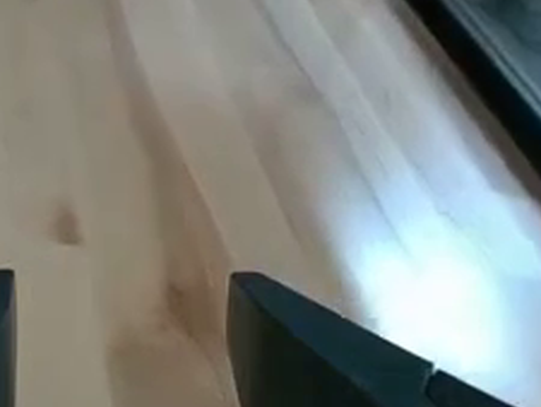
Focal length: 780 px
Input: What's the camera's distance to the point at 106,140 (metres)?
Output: 0.291 metres
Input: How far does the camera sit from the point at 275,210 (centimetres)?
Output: 31.5 centimetres
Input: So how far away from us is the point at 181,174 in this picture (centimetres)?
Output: 30.0 centimetres
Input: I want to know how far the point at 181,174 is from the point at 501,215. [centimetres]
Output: 17.3 centimetres
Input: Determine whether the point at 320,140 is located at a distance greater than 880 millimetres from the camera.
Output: no
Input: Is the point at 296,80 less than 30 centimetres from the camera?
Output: no
